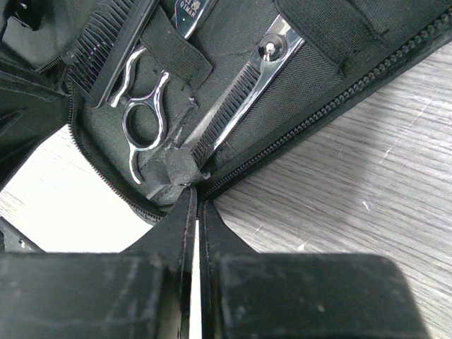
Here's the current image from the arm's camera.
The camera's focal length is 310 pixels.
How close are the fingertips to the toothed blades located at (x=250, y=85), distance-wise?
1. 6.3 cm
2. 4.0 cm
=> 1
